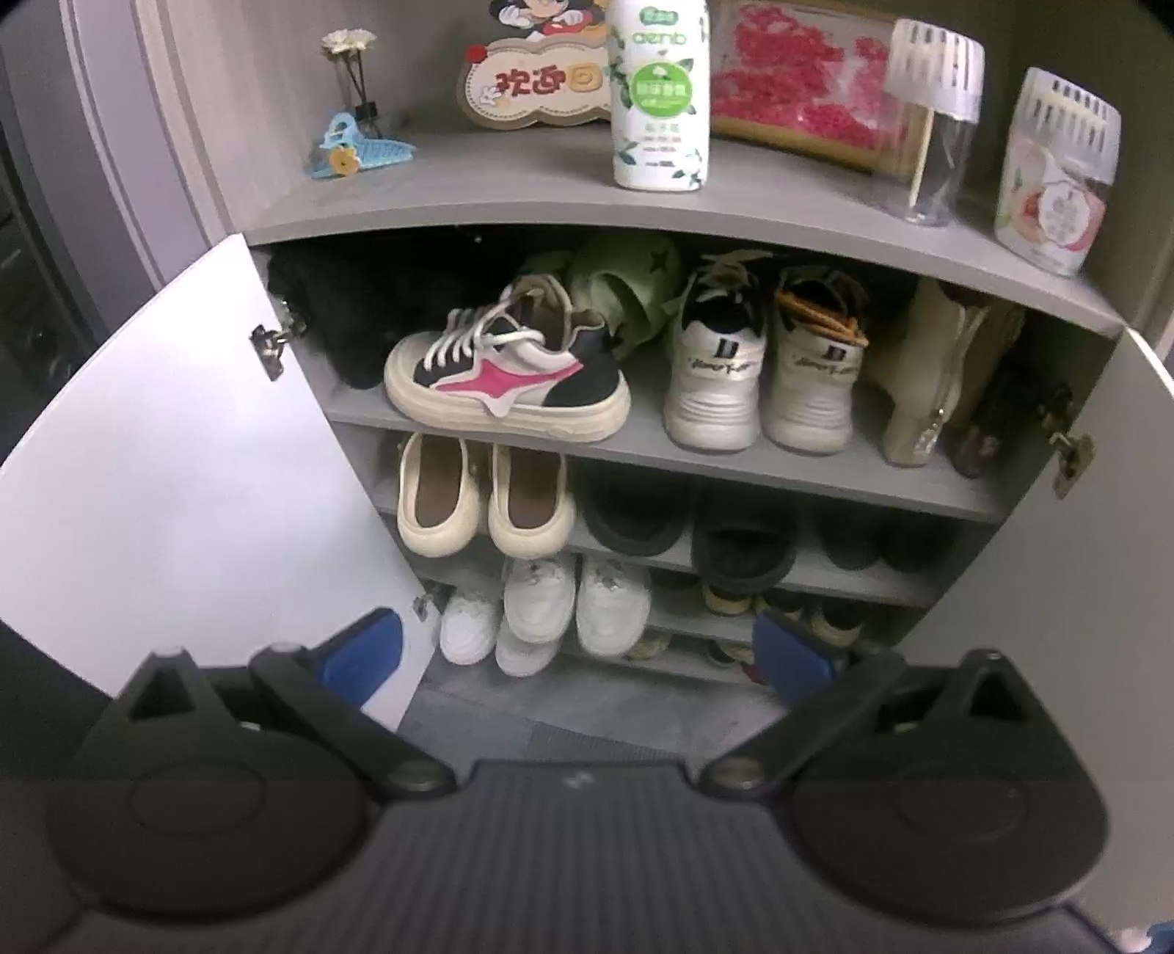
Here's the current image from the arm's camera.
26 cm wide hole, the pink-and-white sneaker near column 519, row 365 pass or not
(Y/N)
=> Y
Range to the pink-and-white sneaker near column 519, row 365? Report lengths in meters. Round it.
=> 0.44 m
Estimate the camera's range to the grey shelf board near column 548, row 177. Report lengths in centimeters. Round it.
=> 35 cm
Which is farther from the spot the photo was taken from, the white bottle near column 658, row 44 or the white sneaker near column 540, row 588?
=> the white sneaker
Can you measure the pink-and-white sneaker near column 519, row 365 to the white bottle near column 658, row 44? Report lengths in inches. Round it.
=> 11 in
